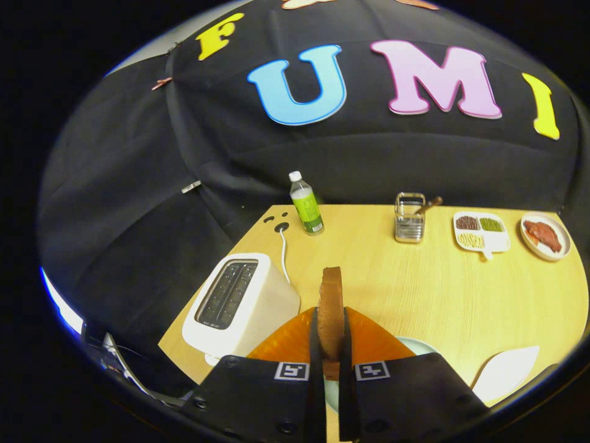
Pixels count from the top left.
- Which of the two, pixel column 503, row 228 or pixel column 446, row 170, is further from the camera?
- pixel column 446, row 170
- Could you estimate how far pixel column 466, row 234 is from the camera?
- 37.7cm
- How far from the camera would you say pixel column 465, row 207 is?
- 48.3cm
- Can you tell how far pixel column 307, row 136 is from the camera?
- 64.5cm
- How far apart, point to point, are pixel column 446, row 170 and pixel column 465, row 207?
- 15.9cm
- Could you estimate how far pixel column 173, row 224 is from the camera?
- 86.2cm
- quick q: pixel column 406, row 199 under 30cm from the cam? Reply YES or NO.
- NO
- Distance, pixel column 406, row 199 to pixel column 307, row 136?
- 40.7cm
